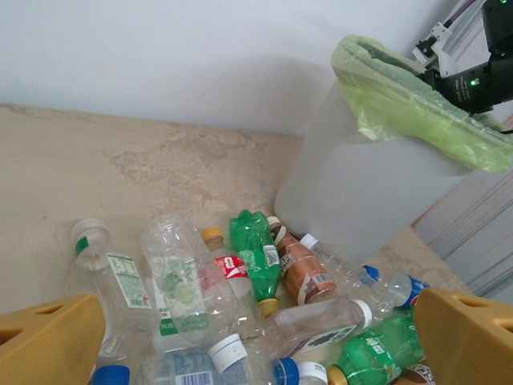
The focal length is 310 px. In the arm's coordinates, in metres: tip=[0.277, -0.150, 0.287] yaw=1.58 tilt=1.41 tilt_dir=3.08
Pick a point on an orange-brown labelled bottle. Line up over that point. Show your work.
Orange-brown labelled bottle: pixel (309, 284)
Spot straight below the gripper: below the image
Error right in the image: about 0.167 m
Error up in the image: about 0.205 m
Image right, in the arm's axes = (cos(yaw), sin(yaw)) = (cos(1.58), sin(1.58)) = (-0.009, 1.000)
Image up, in the arm's axes = (-sin(yaw), cos(yaw)) = (-1.000, -0.009)
Move = error right * image right + error up * image up = 0.167 * (-0.009, 1.000) + 0.205 * (-1.000, -0.009) = (-0.207, 0.165) m
New position = tip + move = (0.277, -0.150) + (-0.207, 0.165) = (0.070, 0.015) m
Length of the move = sqrt((-0.207)^2 + 0.165^2) = 0.265 m
Lined up to begin with (within 0.02 m)? 0.265 >= 0.02, so no
